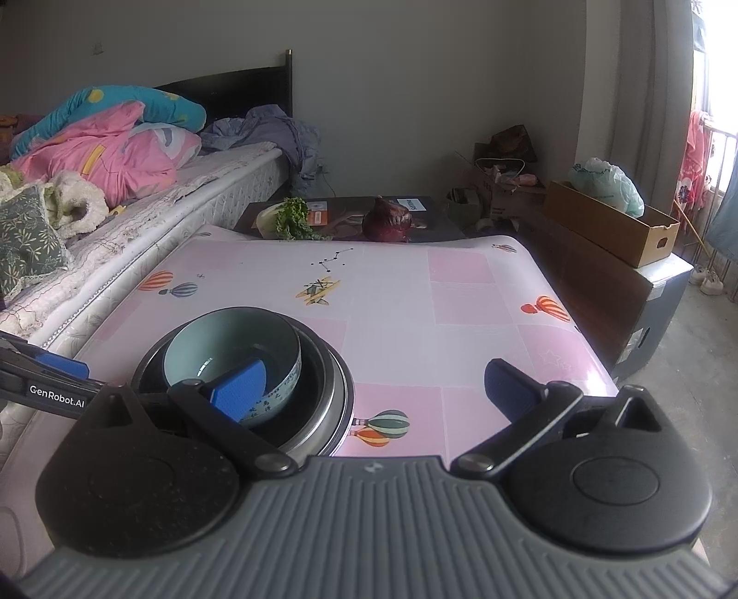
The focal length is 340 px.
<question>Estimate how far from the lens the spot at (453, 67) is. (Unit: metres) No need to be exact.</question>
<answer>1.59</answer>
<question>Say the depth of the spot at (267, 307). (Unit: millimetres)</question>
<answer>427</answer>
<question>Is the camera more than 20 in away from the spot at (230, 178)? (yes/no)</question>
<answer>yes</answer>
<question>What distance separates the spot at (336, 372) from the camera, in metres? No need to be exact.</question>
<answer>0.26</answer>
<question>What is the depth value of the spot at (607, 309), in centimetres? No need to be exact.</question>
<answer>80</answer>
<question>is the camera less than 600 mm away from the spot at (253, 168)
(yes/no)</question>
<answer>no</answer>
